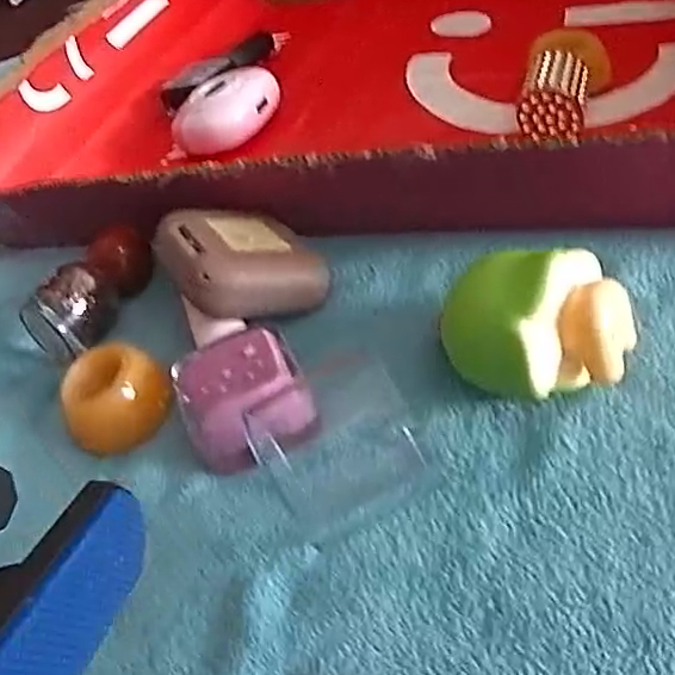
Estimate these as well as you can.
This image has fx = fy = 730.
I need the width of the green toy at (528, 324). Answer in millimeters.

49 mm.

